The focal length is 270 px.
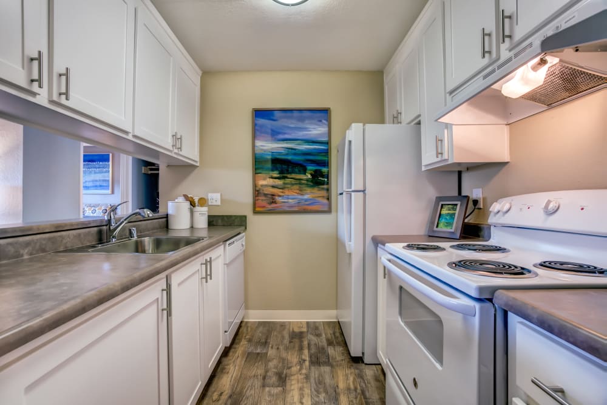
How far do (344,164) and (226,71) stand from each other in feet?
5.03

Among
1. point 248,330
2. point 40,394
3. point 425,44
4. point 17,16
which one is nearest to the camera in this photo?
point 40,394

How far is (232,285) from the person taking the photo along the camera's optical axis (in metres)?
2.07

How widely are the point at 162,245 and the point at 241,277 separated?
2.68 feet

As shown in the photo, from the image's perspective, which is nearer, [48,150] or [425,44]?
[425,44]

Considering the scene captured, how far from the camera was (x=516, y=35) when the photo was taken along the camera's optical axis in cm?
102

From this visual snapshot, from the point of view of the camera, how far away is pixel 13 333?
1.51 feet

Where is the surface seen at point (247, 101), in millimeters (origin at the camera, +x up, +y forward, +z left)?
(979, 2594, 542)

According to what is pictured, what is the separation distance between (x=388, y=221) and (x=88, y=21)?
188 cm

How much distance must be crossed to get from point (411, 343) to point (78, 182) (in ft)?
10.8

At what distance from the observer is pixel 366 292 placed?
183cm

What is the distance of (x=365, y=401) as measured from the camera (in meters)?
1.50

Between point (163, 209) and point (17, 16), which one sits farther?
point (163, 209)

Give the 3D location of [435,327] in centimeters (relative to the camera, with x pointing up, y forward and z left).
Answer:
(-45, 97, -48)

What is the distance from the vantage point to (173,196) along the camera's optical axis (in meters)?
2.62

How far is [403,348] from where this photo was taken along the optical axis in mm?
1204

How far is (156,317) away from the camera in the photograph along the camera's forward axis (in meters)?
1.01

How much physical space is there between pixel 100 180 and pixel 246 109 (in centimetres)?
252

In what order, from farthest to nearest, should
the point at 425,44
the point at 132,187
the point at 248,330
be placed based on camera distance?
the point at 132,187 → the point at 248,330 → the point at 425,44

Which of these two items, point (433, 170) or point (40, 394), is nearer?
point (40, 394)

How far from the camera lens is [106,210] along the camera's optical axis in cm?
150

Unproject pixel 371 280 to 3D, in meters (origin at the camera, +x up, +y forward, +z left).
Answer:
(-0.53, 1.83, -0.46)

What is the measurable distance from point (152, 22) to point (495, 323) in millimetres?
2252
